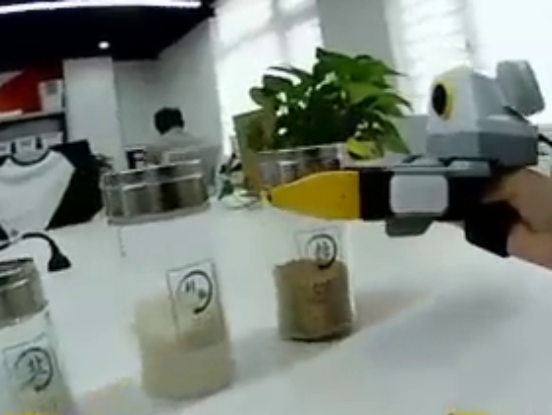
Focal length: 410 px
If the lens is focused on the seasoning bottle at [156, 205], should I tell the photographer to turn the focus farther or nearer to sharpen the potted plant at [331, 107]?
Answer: farther
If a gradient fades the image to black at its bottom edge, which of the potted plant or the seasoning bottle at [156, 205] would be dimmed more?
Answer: the seasoning bottle
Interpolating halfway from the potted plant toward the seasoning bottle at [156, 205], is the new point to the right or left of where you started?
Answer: left
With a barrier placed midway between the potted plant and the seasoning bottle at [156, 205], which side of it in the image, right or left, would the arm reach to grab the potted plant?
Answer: right
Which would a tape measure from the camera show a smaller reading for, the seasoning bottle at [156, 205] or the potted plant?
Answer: the seasoning bottle
